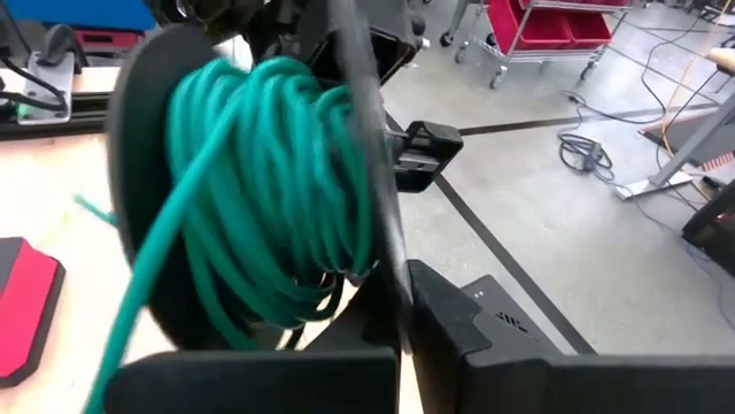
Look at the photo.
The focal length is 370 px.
> How far back from the lens is the spot at pixel (x=647, y=202)?
205 cm
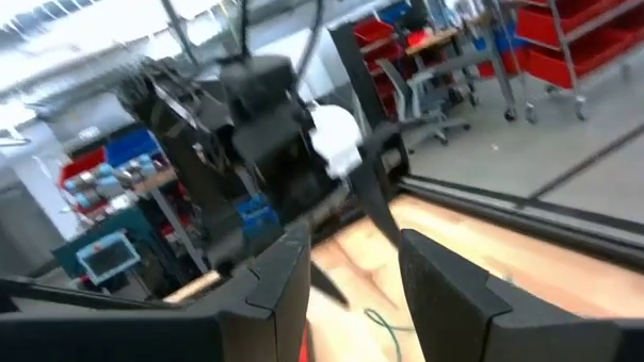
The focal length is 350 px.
> How far back from the lens is the spot at pixel (x=29, y=128)?
431 cm
